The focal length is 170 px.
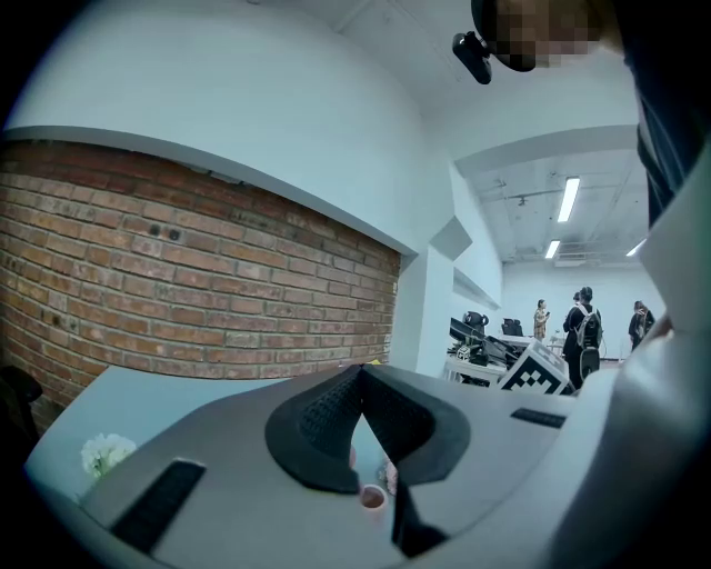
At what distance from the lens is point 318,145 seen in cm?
52.0

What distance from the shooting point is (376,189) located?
0.71 metres

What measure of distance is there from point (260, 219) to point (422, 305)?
2.787 ft

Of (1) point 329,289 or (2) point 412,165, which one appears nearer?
(1) point 329,289

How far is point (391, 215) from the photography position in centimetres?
78.0

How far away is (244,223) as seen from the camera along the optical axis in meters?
0.49

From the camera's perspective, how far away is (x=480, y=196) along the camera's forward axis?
7.341ft

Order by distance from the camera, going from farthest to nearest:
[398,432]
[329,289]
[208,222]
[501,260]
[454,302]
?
[501,260], [454,302], [329,289], [208,222], [398,432]

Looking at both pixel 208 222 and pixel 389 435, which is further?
pixel 208 222

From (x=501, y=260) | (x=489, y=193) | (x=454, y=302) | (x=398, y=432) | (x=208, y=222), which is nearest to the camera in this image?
(x=398, y=432)

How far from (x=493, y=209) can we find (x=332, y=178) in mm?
3283

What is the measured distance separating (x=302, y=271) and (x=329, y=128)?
61.0 cm

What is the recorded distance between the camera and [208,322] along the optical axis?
0.42m

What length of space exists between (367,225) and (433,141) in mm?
1114

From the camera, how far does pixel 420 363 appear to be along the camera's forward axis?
33.01 inches

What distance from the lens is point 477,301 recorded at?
2427mm

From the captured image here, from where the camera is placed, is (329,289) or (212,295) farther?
(329,289)

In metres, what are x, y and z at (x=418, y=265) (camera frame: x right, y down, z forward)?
(0.345, -0.098, 0.932)

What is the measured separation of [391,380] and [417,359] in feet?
2.88

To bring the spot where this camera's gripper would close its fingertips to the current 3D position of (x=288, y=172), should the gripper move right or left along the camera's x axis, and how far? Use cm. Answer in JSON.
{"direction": "left", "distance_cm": 23.0}

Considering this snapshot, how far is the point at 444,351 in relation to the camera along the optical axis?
1.03m

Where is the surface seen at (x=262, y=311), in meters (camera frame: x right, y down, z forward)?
(-0.333, 0.104, 0.538)

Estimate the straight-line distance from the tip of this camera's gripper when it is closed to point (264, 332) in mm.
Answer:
559

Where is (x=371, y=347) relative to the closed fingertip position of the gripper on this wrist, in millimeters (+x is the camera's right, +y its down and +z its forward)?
(65, 299, 760)

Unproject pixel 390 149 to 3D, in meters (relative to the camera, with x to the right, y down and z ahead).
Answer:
(0.182, -0.748, 0.794)

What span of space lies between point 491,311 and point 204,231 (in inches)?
193.00

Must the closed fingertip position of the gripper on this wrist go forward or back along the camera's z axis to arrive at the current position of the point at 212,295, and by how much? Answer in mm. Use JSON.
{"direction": "forward", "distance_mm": 323}
